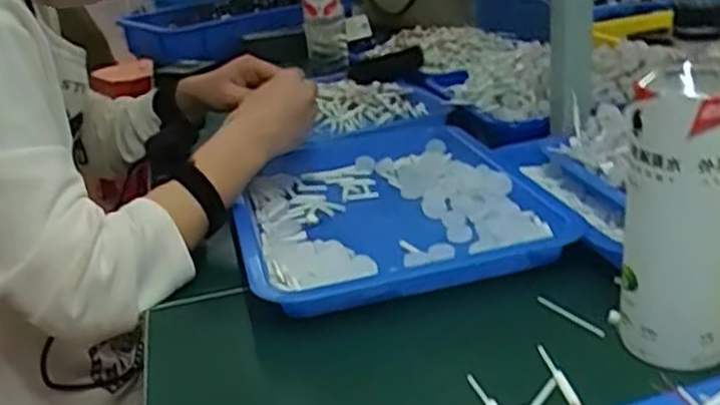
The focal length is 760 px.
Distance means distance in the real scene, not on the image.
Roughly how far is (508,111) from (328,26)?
1.252 ft

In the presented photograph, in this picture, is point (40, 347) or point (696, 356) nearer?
point (696, 356)

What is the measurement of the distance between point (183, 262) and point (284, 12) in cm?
94.3

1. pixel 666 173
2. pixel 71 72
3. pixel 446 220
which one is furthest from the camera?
pixel 71 72

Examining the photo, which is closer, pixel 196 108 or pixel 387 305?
pixel 387 305

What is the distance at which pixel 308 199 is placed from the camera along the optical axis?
76.2 cm

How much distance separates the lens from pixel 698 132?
1.323 ft

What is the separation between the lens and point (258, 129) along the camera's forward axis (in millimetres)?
699

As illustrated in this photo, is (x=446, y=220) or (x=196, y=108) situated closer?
(x=446, y=220)

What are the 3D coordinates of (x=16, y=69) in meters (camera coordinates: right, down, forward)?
(-0.282, -0.109, 0.622)

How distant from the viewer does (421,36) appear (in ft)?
4.143

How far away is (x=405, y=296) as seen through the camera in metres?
0.569

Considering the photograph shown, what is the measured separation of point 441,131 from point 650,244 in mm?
428

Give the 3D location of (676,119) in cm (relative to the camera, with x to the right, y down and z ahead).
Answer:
(17.1, -4.5, 40.8)

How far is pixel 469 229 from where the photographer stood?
0.663 m

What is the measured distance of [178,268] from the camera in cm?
60.9

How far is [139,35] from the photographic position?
1508mm

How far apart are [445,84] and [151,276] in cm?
54.7

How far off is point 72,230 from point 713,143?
428mm

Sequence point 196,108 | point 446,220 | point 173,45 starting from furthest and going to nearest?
point 173,45 > point 196,108 > point 446,220

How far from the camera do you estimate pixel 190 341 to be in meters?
0.578

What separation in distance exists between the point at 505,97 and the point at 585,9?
0.539ft

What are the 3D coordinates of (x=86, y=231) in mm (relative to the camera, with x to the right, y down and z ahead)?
(-200, 21, 554)
